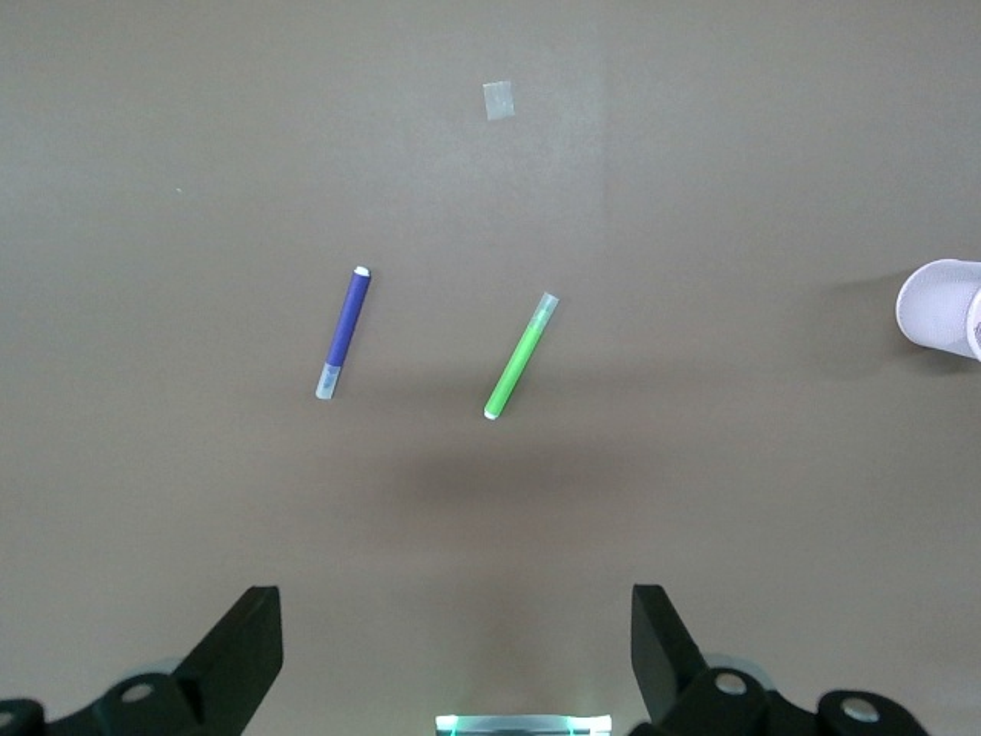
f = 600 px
Q1. If the purple pen located at (344, 335) and the green pen located at (518, 356) traded places, would the purple pen located at (344, 335) end up to the right or left of the green pen located at (518, 356)?
A1. right

Q2. If the purple pen located at (344, 335) is handed over to where the green pen located at (518, 356) sits, which way does it travel in the image, right or left?
A2. right

